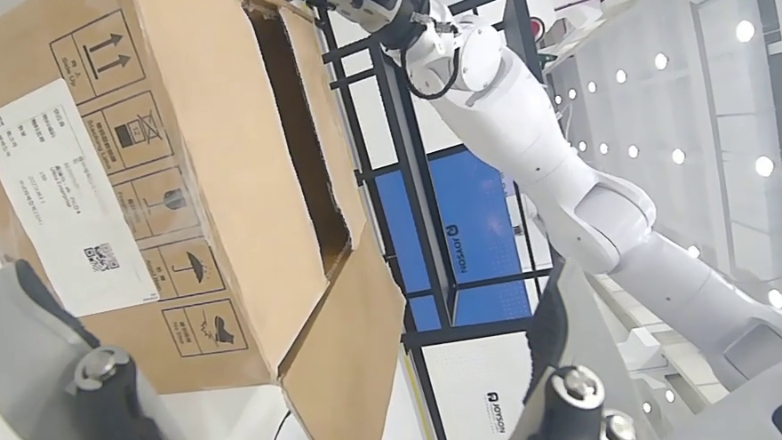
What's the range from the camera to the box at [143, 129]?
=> The camera is 20.8 centimeters from the box at [143, 129].
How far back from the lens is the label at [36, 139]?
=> 22.2 centimeters from the camera.
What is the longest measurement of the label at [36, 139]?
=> It comes to about 12.5 centimeters.
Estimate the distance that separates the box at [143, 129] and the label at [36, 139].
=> About 6.8 centimeters.
